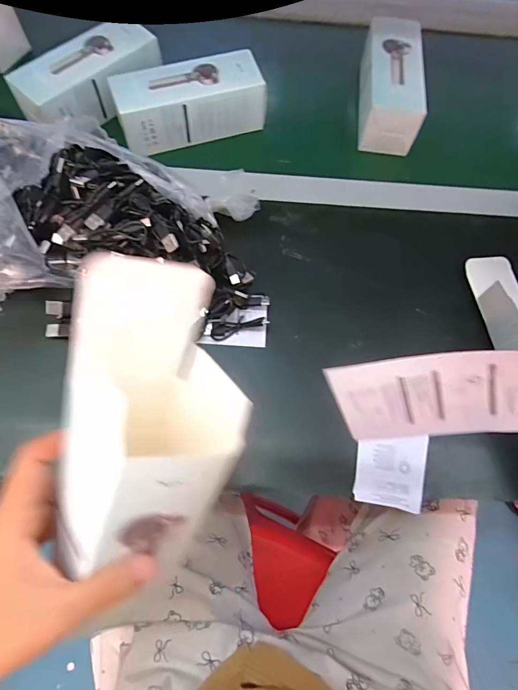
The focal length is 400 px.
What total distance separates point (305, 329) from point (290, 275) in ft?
0.202

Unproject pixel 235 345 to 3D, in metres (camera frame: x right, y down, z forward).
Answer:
(-0.023, 0.000, 0.386)

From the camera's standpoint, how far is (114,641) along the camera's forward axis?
0.437 meters

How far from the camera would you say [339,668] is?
39.8cm

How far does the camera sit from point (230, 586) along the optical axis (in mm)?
478

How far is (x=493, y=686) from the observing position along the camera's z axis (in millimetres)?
1068

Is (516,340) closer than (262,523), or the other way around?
(516,340)

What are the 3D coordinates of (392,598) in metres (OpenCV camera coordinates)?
(0.149, 0.283, 0.446)

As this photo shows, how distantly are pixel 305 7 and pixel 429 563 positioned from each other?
783 mm

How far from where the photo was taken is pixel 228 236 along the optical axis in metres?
0.427

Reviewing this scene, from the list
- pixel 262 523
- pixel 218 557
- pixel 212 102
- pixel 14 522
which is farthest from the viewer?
pixel 262 523

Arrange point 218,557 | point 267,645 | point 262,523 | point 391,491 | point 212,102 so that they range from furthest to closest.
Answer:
1. point 262,523
2. point 218,557
3. point 212,102
4. point 267,645
5. point 391,491

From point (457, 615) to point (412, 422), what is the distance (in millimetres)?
406

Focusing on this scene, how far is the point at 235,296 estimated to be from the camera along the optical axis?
38.1cm

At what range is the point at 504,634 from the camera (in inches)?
41.60

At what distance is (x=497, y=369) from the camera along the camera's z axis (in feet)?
0.491

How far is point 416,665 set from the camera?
416 millimetres

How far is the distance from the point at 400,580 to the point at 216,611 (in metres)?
0.207

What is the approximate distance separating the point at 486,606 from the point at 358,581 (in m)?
0.923

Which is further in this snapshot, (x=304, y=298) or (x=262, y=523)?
(x=262, y=523)

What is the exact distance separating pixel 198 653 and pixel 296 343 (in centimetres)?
32.7

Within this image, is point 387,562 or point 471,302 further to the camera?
point 387,562

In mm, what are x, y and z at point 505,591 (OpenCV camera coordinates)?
(653, 653, 1061)
